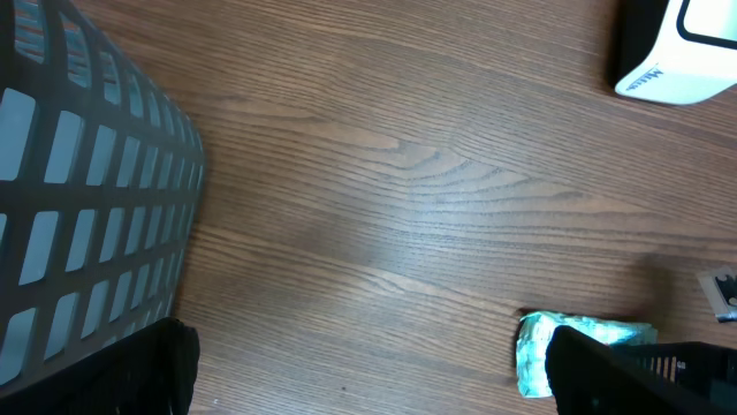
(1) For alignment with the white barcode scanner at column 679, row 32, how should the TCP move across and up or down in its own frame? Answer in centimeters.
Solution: right 24.8, up 6.8
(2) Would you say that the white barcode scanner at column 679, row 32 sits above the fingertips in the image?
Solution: yes
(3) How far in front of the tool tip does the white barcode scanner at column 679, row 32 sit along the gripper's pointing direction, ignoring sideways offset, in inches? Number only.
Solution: 10.2
